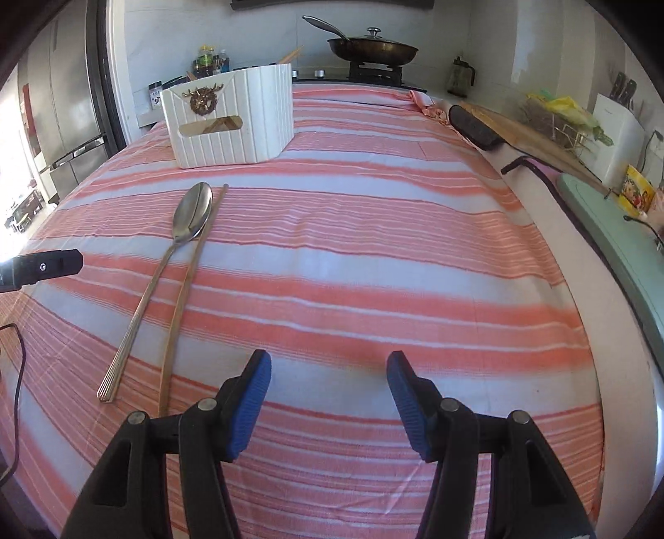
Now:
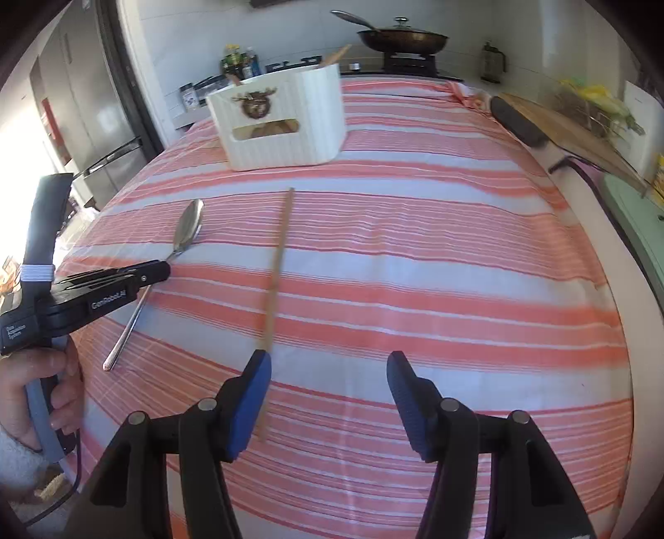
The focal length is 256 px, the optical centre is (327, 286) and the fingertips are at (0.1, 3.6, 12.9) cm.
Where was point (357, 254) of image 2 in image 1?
[276, 247]
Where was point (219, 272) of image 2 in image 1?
[140, 264]
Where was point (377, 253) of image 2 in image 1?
[297, 246]
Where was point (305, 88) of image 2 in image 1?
[249, 85]
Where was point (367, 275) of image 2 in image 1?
[282, 268]
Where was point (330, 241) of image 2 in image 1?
[252, 235]
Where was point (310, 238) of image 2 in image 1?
[233, 231]
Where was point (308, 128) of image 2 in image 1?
[250, 125]
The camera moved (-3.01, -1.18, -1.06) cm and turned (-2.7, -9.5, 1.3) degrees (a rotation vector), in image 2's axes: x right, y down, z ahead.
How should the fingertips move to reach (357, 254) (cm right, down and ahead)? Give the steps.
Match in image 1: (276, 247)
Lens distortion: small
With the camera's turn undone = (276, 247) rotated by (2.7, 9.5, -1.3) degrees = (318, 236)
Shift in x = 318 − 357 = -39 px
Pixels from centre = 318 − 327 = -9 px
Depth = (focal length × move right − pixels from centre × move ahead) ÷ shift = (256 × (-3.01) − (-9) × (-1.06)) ÷ (-39) = (-770.56 − 9.54) ÷ (-39) = -780.1 ÷ (-39) = 20.0 cm
Right of the camera = (x − centre x) × depth ÷ focal length = (357 − 327) × 20.0 ÷ 256 = 2.3 cm
Down from the camera = (y − centre y) × depth ÷ focal length = (254 − 286) × 20.0 ÷ 256 = -2.5 cm
From the fingertips = (right, down, depth) − fingertips = (2.3, -2.5, 20.0) − (0.1, 3.6, 12.9) = (2.2, -6.1, 7.1) cm
Is that point where the fingertips would close? no
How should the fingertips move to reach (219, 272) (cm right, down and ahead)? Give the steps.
Match in image 1: (140, 264)
Lens distortion: too large to triangulate
Depth by eye ≈ 20.3 cm
Right of the camera ≈ -9.2 cm
Down from the camera ≈ -1.2 cm
From the fingertips = (right, down, depth) − fingertips = (-9.2, -1.2, 20.3) − (0.1, 3.6, 12.9) = (-9.3, -4.8, 7.4) cm
Is that point where the fingertips would close? no
